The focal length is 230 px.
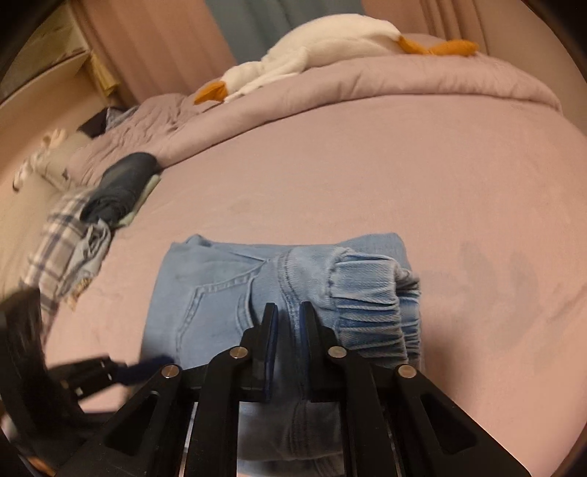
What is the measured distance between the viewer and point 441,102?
0.277 metres

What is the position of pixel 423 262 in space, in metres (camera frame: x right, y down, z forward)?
(0.096, 0.009, 0.146)

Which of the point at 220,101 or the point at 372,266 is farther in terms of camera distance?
the point at 220,101

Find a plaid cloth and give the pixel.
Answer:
[62,242]

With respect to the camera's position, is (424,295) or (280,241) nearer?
(424,295)

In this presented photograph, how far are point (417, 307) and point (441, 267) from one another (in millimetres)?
54

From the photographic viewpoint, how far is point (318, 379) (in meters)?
0.068

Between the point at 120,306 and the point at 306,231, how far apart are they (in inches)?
11.38

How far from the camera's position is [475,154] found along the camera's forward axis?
184 millimetres

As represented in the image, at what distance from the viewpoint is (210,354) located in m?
0.141

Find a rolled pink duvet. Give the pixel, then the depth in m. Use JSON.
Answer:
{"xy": [367, 84], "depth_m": 0.343}

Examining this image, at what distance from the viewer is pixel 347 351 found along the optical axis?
0.249ft

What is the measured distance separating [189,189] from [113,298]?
239 mm

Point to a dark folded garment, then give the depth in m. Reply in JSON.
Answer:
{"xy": [121, 187], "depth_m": 0.406}

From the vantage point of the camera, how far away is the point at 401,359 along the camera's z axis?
0.090 metres

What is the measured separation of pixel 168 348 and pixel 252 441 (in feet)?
0.361

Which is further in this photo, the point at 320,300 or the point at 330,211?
the point at 330,211

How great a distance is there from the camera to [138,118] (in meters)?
0.798

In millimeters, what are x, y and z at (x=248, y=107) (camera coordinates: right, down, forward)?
(-100, -322, 424)

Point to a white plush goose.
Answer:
[312,48]

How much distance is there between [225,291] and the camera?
16.8cm
